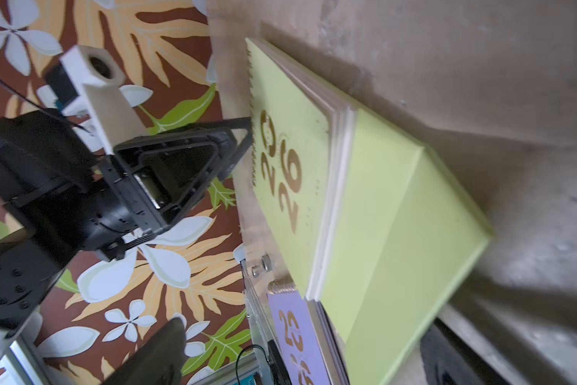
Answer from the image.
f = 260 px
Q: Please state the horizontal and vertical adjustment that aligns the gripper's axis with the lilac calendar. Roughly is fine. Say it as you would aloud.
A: Zero inches to the left and six inches down.
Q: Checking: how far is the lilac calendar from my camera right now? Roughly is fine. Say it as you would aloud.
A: Ten inches.
